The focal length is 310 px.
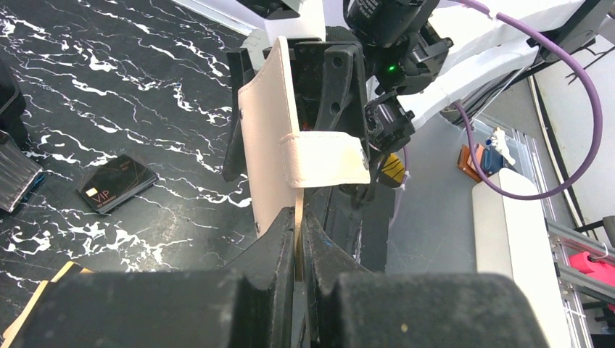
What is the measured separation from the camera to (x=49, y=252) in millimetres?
372

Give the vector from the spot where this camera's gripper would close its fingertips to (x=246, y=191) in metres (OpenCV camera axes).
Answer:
(-0.087, 0.005, 0.356)

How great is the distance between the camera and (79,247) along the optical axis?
38.6 centimetres

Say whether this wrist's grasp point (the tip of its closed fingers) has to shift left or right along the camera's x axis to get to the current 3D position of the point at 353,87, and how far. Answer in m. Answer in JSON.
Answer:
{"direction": "right", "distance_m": 0.042}

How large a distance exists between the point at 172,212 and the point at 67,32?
14.76 inches

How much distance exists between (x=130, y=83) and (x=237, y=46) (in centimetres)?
23.7

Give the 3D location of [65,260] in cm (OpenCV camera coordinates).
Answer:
(-28.5, 10.1, 37.4)

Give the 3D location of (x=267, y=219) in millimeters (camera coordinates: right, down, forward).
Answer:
(-19, 23, 171)

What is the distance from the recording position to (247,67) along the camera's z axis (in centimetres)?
28.7

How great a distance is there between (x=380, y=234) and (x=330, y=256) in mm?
495

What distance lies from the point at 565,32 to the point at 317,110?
35.8 cm

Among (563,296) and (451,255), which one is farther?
(563,296)

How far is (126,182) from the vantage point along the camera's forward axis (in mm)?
427

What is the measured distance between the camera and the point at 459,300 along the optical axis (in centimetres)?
3.1

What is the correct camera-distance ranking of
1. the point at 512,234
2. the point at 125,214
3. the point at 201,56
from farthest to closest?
the point at 201,56 > the point at 512,234 > the point at 125,214

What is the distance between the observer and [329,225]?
1.745 feet

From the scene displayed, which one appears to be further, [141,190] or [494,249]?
[494,249]

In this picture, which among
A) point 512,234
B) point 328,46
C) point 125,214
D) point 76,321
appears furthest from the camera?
point 512,234

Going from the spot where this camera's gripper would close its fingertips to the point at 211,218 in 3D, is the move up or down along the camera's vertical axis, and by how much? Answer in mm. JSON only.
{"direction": "down", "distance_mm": 44}

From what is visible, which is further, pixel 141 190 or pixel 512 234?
pixel 512 234

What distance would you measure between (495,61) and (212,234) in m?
0.476

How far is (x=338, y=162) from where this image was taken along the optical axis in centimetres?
12.4

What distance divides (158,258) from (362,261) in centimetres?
30.9

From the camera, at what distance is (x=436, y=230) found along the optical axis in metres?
0.609

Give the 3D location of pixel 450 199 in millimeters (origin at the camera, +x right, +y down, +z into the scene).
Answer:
(315, 48, 663)

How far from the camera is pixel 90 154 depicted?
0.444 m

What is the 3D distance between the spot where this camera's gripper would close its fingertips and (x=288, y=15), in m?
0.177
